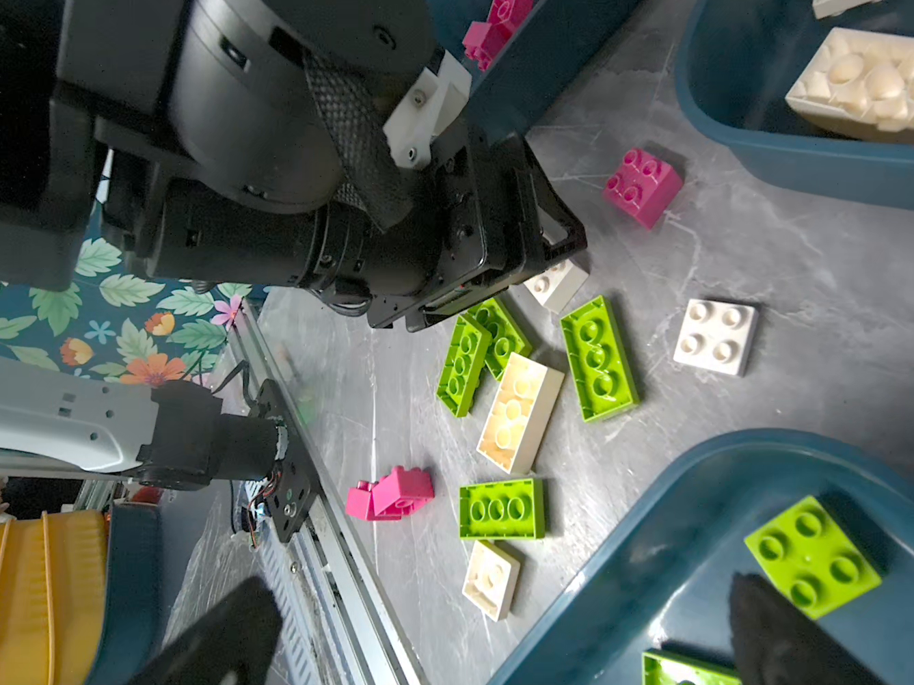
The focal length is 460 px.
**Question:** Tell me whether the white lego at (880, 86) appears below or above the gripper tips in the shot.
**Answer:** above

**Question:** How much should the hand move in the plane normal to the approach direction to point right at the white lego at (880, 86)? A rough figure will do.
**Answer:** right: 0.16m; up: 0.09m

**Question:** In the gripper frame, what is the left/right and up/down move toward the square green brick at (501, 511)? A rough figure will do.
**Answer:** right: 0.01m; down: 0.13m

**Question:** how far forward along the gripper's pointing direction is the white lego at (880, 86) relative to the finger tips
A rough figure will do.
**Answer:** 0.15m

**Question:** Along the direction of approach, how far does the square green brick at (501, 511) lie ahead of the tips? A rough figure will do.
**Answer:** 0.14m

